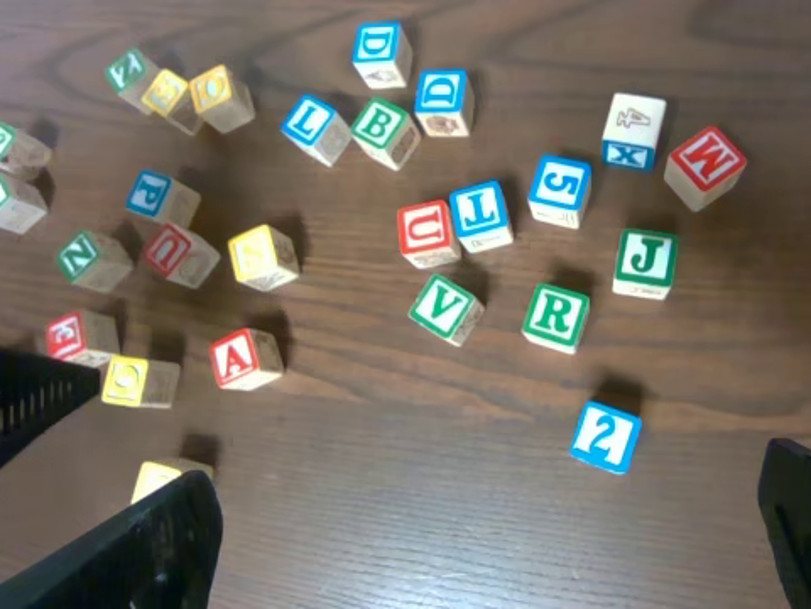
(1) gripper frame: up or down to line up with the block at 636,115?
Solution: up
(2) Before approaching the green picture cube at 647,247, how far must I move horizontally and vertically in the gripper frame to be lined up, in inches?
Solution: 3.7 to the right, 1.0 down
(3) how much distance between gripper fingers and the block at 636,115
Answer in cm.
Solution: 27.5
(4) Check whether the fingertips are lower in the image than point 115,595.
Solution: no
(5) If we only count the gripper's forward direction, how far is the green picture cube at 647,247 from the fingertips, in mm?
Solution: 209
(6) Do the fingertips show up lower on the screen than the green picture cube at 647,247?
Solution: yes
